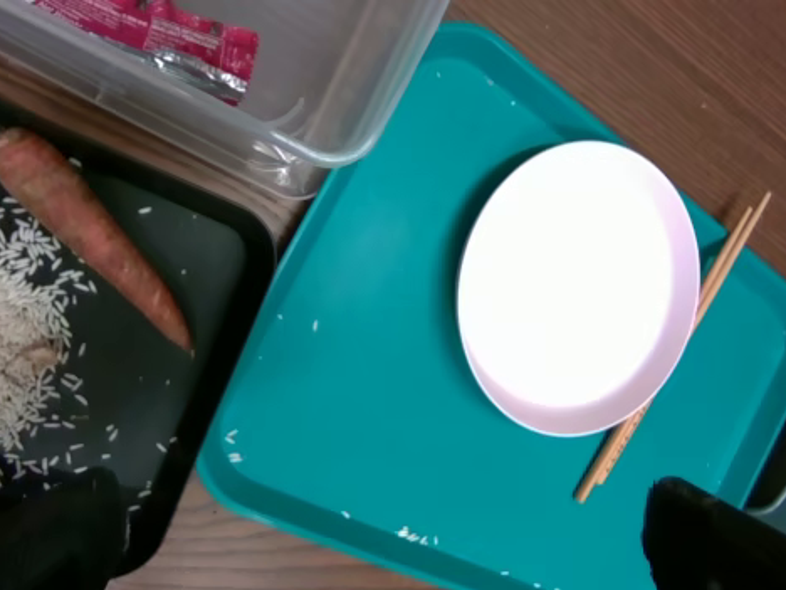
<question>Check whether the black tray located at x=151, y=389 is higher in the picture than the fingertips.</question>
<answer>yes</answer>
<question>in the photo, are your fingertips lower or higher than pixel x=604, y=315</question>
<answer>lower</answer>
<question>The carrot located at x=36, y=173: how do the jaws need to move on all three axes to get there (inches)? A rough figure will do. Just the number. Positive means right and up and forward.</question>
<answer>-6, 1, 6</answer>
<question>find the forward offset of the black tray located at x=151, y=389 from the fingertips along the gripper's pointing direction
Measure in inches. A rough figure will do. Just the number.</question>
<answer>6</answer>
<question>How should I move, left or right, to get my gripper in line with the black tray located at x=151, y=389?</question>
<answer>left</answer>
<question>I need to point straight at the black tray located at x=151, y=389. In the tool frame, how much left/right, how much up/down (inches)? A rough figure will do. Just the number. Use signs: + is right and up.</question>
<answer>-5, -4</answer>
